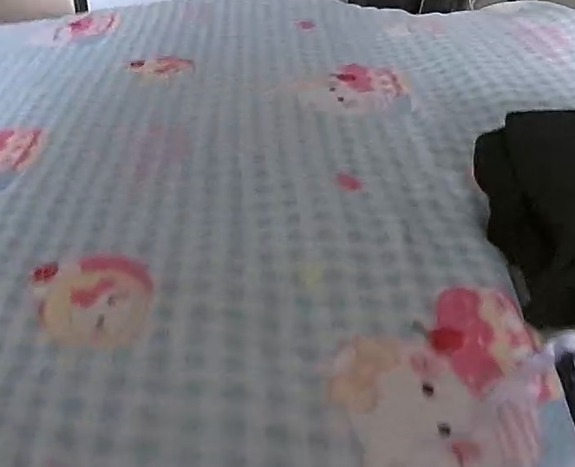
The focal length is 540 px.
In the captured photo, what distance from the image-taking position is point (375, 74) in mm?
888

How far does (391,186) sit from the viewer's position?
60.8 cm

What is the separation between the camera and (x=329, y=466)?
32.3 centimetres

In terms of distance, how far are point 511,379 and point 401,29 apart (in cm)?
86.7

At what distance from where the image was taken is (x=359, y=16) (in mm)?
1137

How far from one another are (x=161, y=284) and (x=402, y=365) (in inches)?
8.57

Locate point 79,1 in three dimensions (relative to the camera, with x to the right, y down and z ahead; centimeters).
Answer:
(-76.8, -94.4, 184.0)

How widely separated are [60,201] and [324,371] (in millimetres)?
364

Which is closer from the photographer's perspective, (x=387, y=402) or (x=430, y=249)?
(x=387, y=402)

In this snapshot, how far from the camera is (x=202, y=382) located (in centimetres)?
37.2

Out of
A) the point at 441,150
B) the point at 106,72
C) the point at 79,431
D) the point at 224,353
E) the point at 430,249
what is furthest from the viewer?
the point at 106,72

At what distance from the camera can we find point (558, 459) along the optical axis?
1.081 feet

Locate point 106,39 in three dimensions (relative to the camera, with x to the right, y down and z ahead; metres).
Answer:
(-0.360, -0.419, 1.020)

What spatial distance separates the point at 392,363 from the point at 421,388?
32mm

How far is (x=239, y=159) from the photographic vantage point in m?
0.638

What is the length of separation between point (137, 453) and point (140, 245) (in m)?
0.231

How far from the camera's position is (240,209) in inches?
21.91

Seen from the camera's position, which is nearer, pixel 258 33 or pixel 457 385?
pixel 457 385

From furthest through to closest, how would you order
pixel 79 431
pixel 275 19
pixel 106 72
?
pixel 275 19 > pixel 106 72 > pixel 79 431

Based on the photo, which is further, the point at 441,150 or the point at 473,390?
the point at 441,150

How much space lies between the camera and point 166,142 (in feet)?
2.216

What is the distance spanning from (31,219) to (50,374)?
0.234 metres

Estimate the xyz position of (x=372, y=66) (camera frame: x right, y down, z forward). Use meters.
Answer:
(0.156, -0.302, 0.919)
